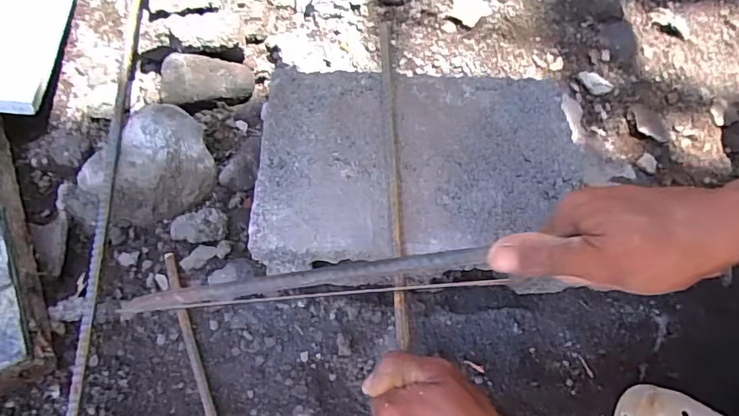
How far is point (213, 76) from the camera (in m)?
0.589
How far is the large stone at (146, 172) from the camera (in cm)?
54.0
